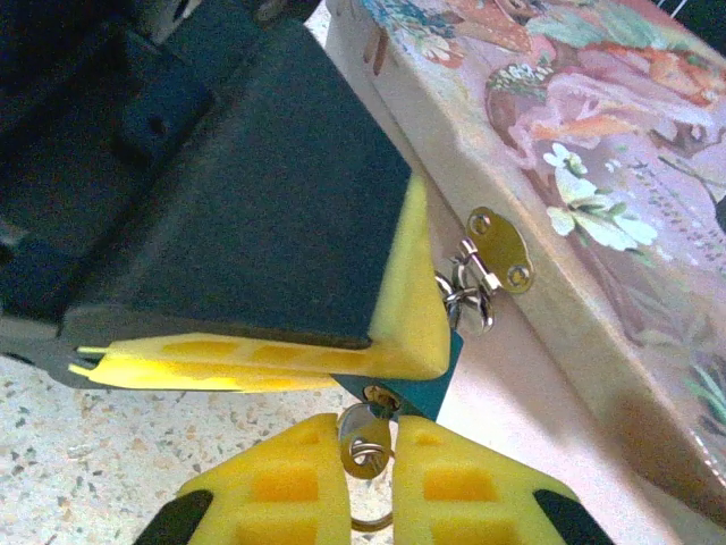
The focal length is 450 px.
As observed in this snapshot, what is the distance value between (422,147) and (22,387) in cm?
13.7

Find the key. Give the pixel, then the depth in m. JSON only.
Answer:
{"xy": [364, 436], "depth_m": 0.081}

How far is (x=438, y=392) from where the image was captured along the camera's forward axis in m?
0.094

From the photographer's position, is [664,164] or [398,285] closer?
[398,285]

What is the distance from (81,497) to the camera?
0.395 ft

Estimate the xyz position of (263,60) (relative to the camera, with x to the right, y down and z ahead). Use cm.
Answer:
(-1.5, -3.3, 6.7)

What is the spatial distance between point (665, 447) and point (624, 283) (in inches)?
1.31

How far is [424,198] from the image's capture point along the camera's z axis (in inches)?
3.18

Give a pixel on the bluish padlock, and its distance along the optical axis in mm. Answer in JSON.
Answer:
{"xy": [429, 385], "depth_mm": 93}

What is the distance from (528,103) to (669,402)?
0.087 metres

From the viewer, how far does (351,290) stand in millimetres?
62

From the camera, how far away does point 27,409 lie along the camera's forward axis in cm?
12.9

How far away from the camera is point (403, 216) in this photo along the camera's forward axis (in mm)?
75

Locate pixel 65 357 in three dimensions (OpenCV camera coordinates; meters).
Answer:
(-0.044, 0.012, 0.064)

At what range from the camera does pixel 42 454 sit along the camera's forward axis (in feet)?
0.406

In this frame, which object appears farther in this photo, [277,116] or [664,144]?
[664,144]

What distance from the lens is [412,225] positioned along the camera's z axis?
76 millimetres

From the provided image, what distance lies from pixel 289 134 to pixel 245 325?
0.030m
